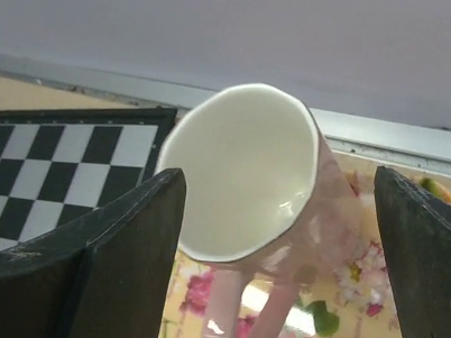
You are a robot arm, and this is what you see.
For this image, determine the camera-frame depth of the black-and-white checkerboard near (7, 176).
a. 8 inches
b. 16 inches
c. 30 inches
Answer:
b. 16 inches
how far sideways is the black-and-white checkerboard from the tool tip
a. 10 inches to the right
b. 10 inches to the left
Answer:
b. 10 inches to the left
